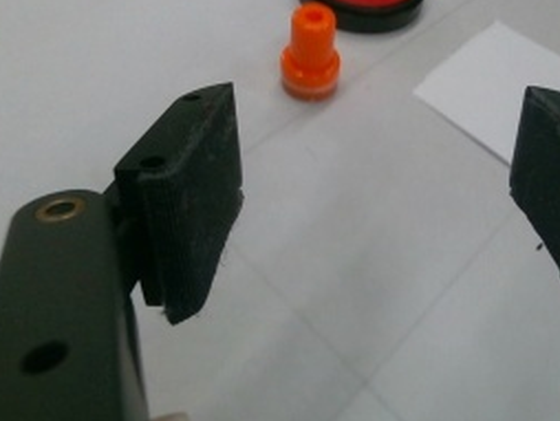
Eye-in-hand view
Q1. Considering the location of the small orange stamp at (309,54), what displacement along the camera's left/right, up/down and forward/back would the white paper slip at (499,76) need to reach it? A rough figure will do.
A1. left 89 millimetres; up 2 millimetres; back 39 millimetres

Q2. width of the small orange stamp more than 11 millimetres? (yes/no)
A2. yes

